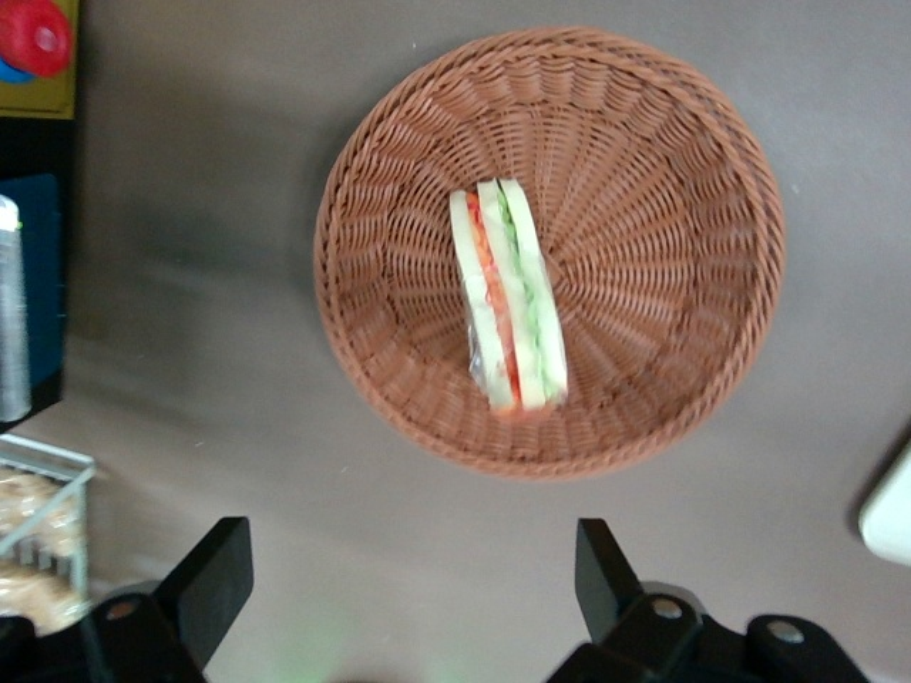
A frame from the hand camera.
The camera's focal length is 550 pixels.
A gripper heading camera-left to come level with the sandwich halts here. Which error is this, overshot or stopped short?
Answer:
overshot
Coming at the sandwich from the side opposite the gripper: is that from the right or left in the image?
Answer:
right
